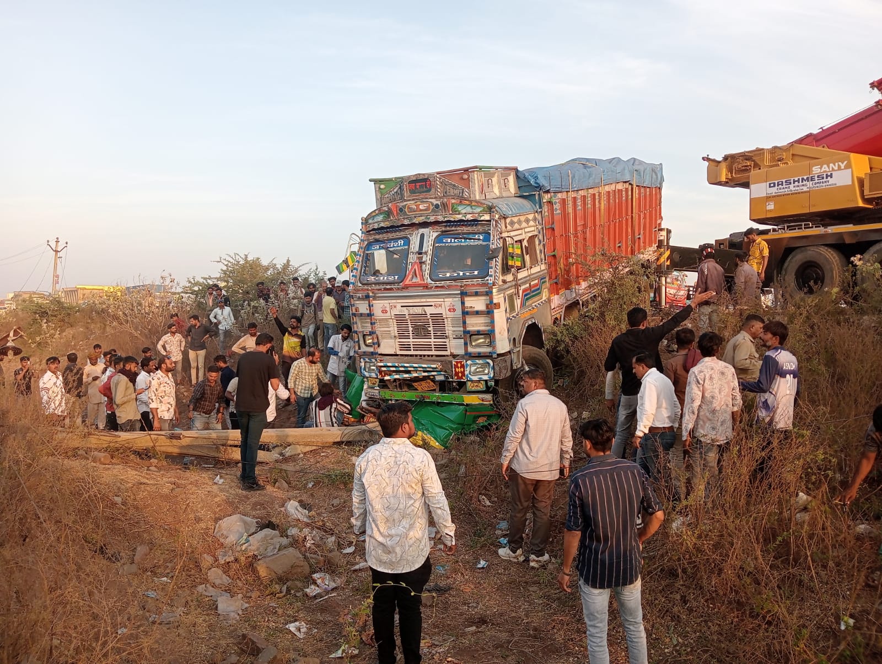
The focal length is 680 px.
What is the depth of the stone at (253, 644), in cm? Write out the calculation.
Opposite edges: (241, 634), (264, 649)
Real size ≈ 18.4 cm
Size in the image = √((264 − 241)² + (649 − 634)²) = 27 px
Distance from the camera = focal length × real size / size in the image = 680 × 18.4 / 27 = 463.4 cm
